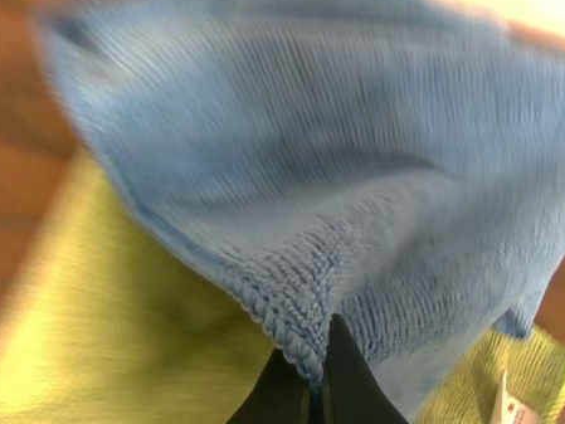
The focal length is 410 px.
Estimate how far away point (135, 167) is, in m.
0.137
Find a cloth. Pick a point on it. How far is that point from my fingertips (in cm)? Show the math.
Where the fingertips would meet: at (308, 345), depth ≈ 9.5 cm
Cloth: at (370, 159), depth ≈ 17.7 cm
Forward = object depth − fingertip depth = 17.7 − 9.5 = 8.2 cm
Right of the fingertips ≈ 2.7 cm
Down from the fingertips ≈ -5.1 cm
Distance = √(forward² + right² + down²) = √(8.2² + 2.7² + (-5.1)²) = 10.0 cm
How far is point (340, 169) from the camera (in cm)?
16.9
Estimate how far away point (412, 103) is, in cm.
18.6
